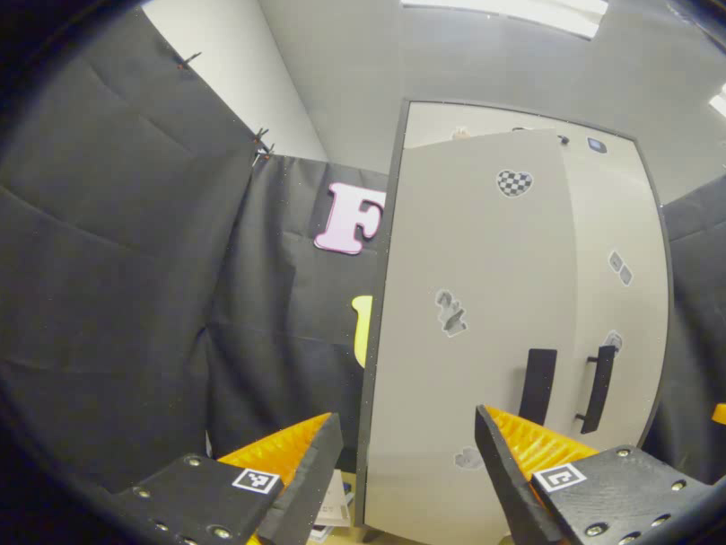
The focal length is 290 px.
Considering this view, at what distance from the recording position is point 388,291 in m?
0.422

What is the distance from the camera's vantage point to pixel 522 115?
44.9cm

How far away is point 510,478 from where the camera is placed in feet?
0.206

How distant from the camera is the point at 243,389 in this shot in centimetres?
83.8

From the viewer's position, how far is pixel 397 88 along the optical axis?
189.1 centimetres

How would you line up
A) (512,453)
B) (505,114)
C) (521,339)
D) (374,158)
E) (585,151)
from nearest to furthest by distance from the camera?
(512,453)
(521,339)
(585,151)
(505,114)
(374,158)

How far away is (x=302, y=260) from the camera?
3.403 feet

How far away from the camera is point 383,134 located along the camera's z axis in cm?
255.0

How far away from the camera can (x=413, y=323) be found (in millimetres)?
384

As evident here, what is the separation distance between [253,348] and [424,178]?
31.61 inches

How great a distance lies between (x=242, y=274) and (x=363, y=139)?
2351mm

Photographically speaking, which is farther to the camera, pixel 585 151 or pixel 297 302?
pixel 297 302

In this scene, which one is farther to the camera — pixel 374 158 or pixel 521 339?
pixel 374 158

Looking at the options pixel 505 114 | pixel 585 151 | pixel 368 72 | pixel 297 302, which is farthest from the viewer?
pixel 368 72

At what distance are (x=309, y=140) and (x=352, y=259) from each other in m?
2.053

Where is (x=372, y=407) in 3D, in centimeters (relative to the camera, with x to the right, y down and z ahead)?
(0.9, 23.0, 38.9)

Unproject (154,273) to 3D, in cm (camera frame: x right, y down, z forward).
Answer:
(-64.3, 0.4, 71.0)

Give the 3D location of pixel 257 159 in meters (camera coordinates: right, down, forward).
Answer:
(-0.510, -0.591, 1.183)

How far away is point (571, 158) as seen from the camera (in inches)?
15.86

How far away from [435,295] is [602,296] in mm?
288

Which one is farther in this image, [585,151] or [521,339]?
[585,151]

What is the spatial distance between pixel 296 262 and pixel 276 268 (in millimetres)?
76

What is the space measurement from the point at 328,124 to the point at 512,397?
2920mm
